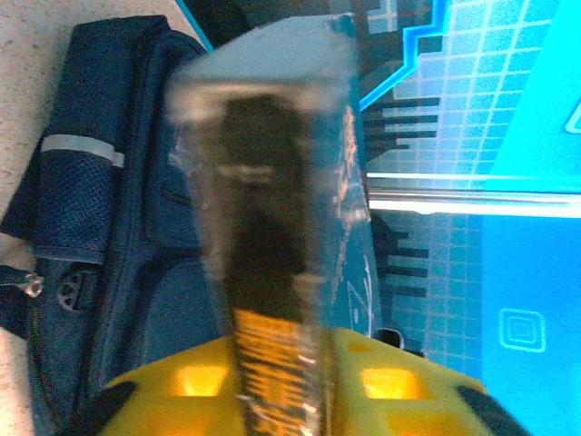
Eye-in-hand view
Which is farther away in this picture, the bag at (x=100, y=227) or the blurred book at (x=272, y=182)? The bag.
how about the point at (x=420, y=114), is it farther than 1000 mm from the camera Nope.
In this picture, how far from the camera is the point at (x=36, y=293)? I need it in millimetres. 226 mm.
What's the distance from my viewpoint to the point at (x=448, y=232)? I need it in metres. 0.779 m.
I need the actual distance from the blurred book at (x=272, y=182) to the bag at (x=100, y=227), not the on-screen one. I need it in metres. 0.246 m.
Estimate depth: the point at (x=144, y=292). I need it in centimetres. 27.6 cm.
